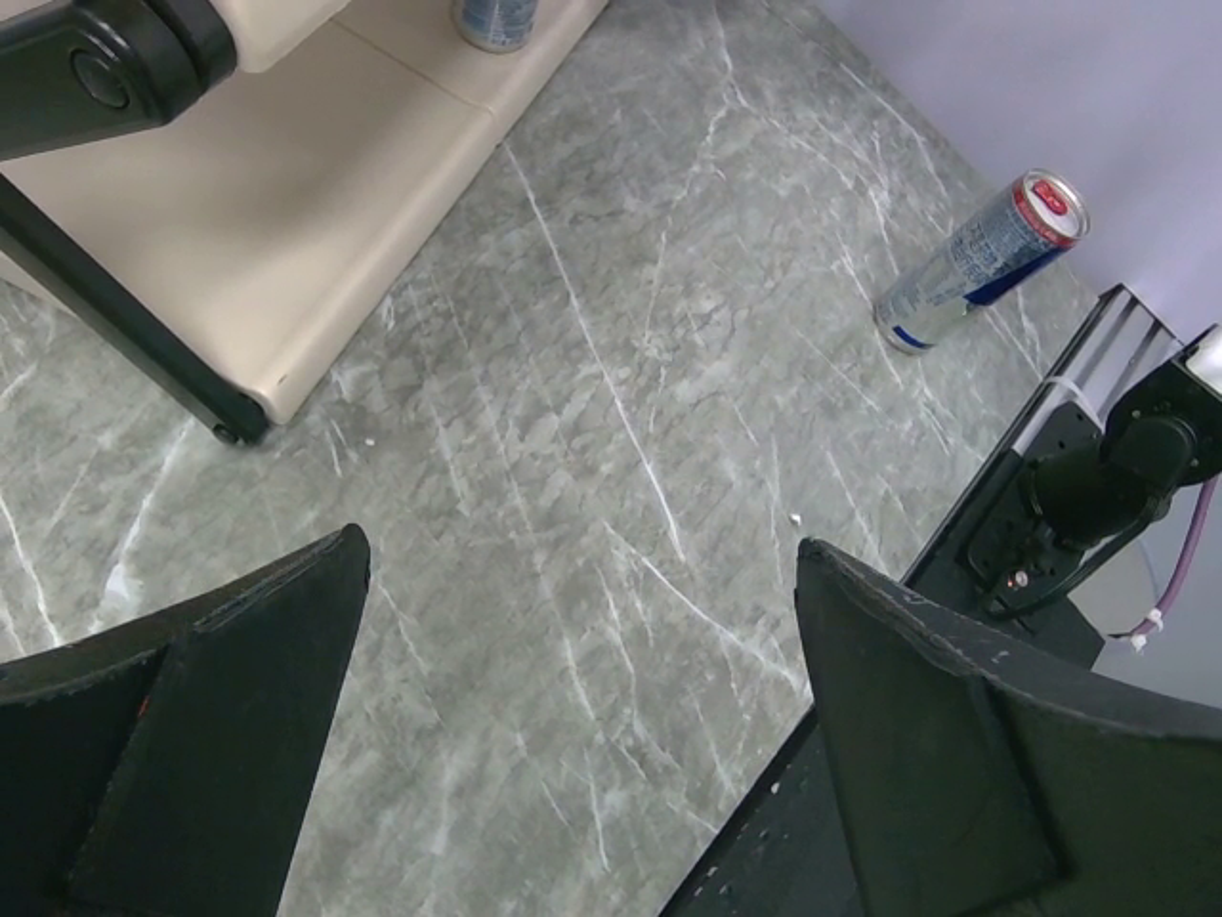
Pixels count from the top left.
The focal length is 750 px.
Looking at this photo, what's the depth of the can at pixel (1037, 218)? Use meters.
It's roughly 0.423 m from the lens.
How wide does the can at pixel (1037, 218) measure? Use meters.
Close to 0.049 m.
